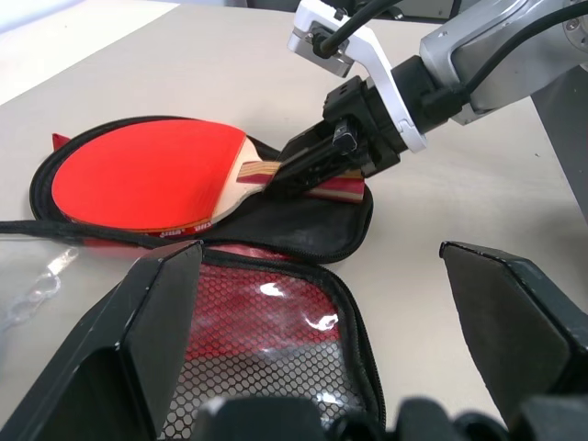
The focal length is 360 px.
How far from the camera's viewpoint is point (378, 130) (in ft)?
0.741

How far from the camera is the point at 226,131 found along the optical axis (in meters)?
0.327

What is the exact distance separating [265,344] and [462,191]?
0.733ft

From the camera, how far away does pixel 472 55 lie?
0.663 ft

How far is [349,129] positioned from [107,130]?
0.234 m

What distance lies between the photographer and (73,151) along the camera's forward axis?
30.4 centimetres

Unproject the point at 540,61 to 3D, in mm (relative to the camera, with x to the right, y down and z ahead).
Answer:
(134, -87, 194)

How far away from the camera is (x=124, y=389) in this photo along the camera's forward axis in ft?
0.199

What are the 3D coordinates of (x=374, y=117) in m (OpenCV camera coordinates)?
(0.049, -0.064, 0.222)

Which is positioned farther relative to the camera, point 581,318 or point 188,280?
point 188,280

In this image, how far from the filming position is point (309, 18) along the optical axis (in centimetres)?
20.8

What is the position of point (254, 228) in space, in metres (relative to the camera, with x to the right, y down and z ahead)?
(-0.029, 0.005, 0.258)

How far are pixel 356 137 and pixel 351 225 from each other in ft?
0.221

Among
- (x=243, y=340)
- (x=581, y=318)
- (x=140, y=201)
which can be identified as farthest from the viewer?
(x=140, y=201)

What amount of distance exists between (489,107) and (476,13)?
0.174 feet

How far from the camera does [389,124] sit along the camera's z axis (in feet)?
0.726

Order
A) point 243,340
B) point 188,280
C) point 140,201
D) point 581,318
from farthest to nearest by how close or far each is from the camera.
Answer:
point 140,201 > point 243,340 > point 188,280 > point 581,318

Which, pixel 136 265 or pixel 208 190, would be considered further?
pixel 208 190

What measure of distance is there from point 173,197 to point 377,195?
0.162 metres

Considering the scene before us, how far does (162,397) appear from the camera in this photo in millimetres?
70

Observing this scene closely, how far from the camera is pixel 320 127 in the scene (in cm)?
25.6

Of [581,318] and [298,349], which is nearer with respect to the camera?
[581,318]
